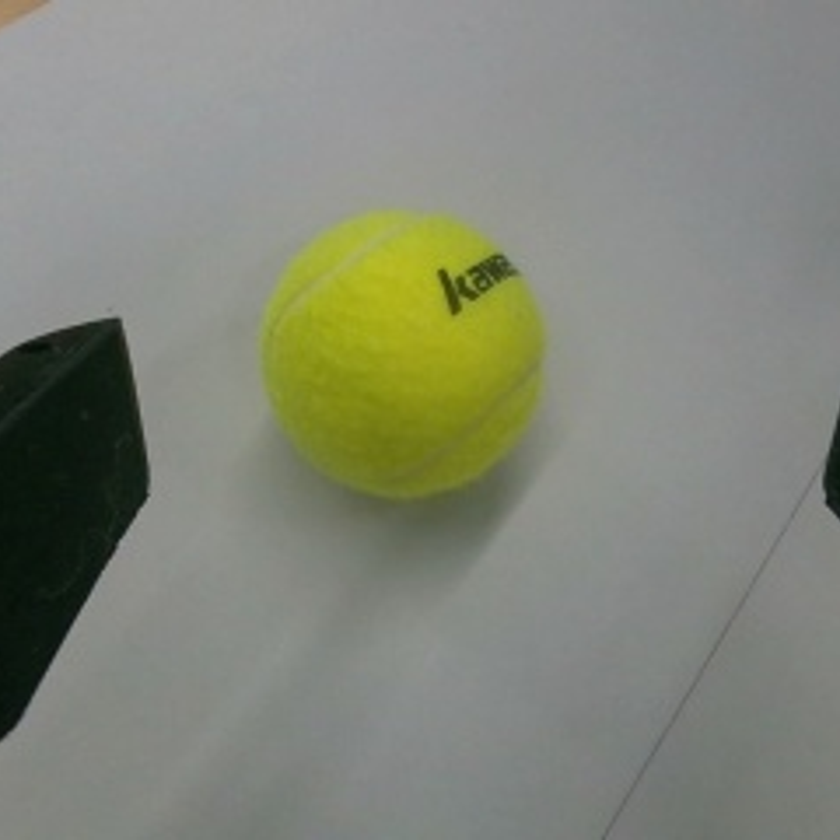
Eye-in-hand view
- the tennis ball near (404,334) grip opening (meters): 0.060
